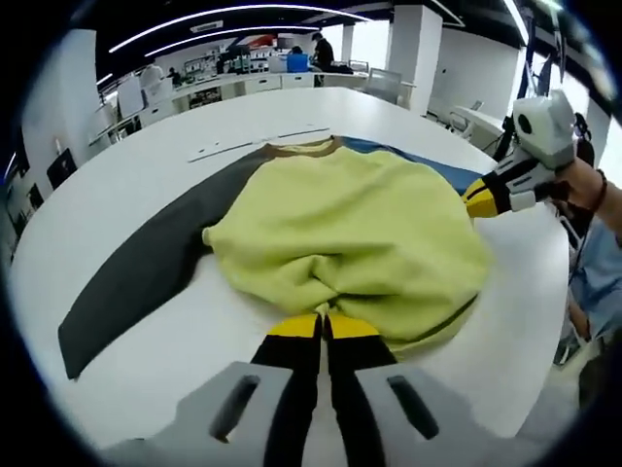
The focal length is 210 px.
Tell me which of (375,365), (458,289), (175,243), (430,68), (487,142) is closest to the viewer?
(375,365)

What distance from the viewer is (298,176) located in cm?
24.7

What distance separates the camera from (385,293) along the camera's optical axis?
0.12 m

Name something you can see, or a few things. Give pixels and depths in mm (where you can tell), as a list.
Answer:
- white worktop [127, 185]
- garment [351, 228]: 164 mm

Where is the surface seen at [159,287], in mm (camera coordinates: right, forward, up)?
(-145, 137, -53)

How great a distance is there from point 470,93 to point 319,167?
506.2 cm

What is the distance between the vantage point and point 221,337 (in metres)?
0.12

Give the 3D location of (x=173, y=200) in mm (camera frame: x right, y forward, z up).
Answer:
(-198, 224, 37)

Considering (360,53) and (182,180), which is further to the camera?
(360,53)

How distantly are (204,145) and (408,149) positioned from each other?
41.0cm

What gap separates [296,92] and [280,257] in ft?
2.71

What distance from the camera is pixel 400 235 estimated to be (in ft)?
0.51

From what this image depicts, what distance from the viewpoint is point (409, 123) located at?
51.1 centimetres

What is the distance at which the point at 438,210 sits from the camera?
175 millimetres

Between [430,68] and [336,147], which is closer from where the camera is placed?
[336,147]

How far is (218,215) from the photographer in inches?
7.88

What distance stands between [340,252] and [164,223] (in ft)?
0.66

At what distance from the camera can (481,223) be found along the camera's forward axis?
0.22 m
